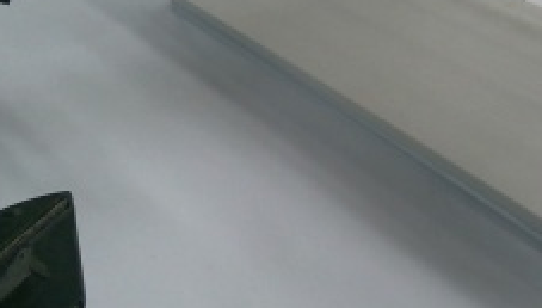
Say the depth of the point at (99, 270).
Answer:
0.250 m
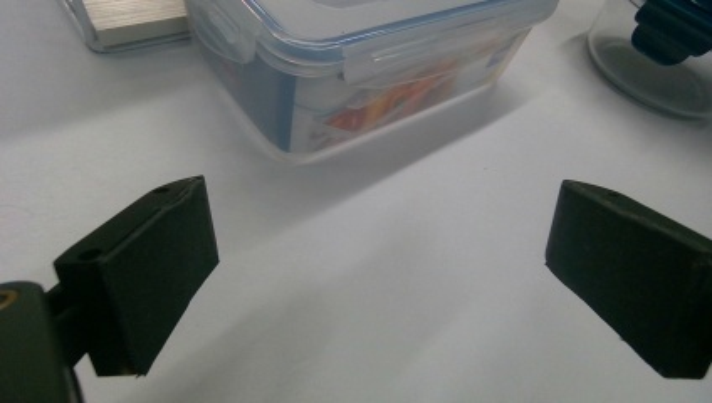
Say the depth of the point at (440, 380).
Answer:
0.133 m
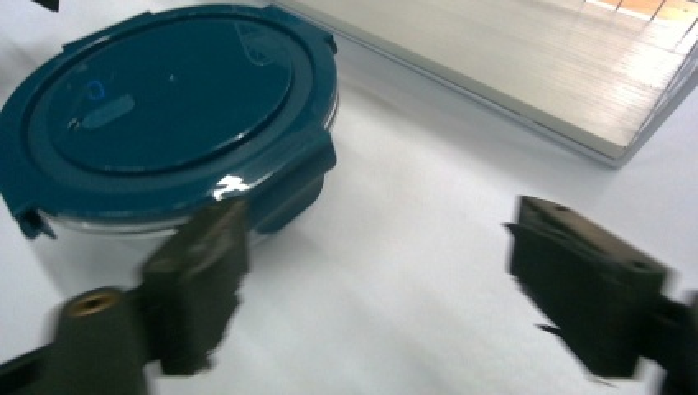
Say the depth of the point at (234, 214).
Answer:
0.085 m
